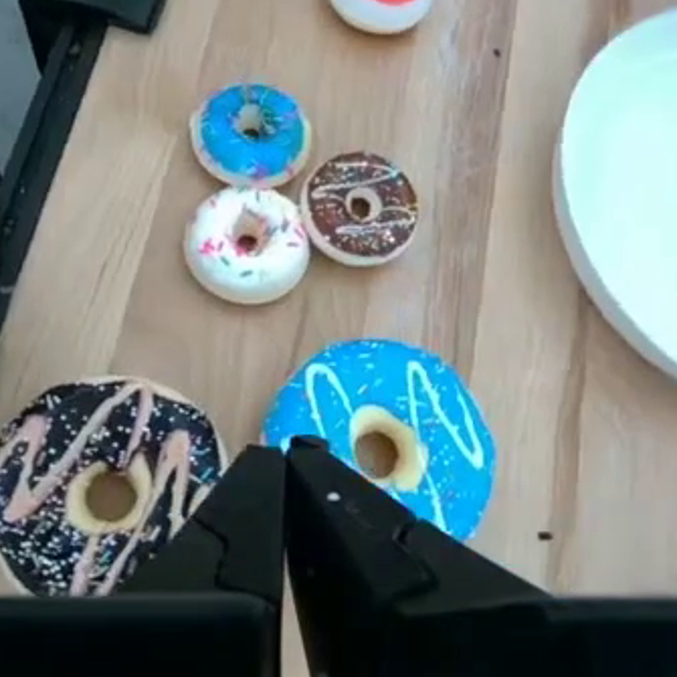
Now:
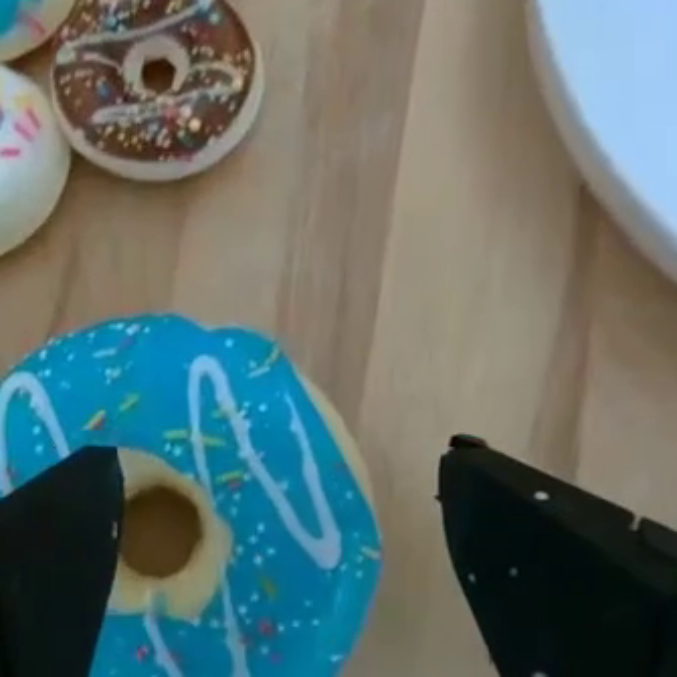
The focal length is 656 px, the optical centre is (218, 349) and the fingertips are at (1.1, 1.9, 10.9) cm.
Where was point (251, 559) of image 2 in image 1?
[442, 462]
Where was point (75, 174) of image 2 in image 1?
[307, 257]
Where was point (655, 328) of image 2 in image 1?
[618, 368]
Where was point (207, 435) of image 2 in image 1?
[417, 400]
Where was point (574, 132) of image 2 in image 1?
[581, 263]
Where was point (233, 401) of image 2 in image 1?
[430, 384]
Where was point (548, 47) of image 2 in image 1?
[569, 219]
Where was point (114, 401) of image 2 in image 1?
[370, 380]
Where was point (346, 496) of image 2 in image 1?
[484, 434]
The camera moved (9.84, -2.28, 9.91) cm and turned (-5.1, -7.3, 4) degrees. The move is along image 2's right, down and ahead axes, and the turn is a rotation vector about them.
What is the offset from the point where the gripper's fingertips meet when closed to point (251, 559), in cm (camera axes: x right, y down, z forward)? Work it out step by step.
In image 1: (442, 462)
Lens distortion: small
Corrected for the turn = (442, 462) rotated by (5.1, 7.3, -4) degrees = (543, 388)
Disparity in x = 543 - 251 = 292 px
Pixels from centre = 543 - 218 = 325 px
Depth = (focal length * move right - pixels from centre * move ahead) / disparity = (656 * 9.84 - 325 * 9.91) / 292 = (6455.04 - 3220.75) / 292 = 3234.29 / 292 = 11.1 cm
Right of the camera = (x - centre x) * depth / focal length = (251 - 218) * 11.1 / 656 = 0.6 cm
Down from the camera = (y - centre y) * depth / focal length = (559 - 349) * 11.1 / 656 = 3.6 cm
Offset = (right, down, depth) - fingertips = (0.6, 3.6, 11.1) - (1.1, 1.9, 10.9) = (-0.5, 1.7, 0.2) cm
Between the fingers? maybe
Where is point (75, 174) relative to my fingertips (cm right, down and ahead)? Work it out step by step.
In image 1: (307, 257)
Lens distortion: small
Corrected for the turn = (307, 257) rotated by (5.1, 7.3, -4) degrees = (387, 184)
Disparity in x = 387 - 75 = 312 px
Pixels from centre = 387 - 218 = 169 px
Depth = (focal length * move right - pixels from centre * move ahead) / disparity = (656 * 9.84 - 169 * 9.91) / 312 = (6455.04 - 1674.79) / 312 = 4780.25 / 312 = 15.3 cm
Right of the camera = (x - centre x) * depth / focal length = (75 - 218) * 15.3 / 656 = -3.3 cm
Down from the camera = (y - centre y) * depth / focal length = (174 - 349) * 15.3 / 656 = -4.1 cm
Offset = (right, down, depth) - fingertips = (-3.3, -4.1, 15.3) - (1.1, 1.9, 10.9) = (-4.4, -6.0, 4.4) cm
Between the fingers? no
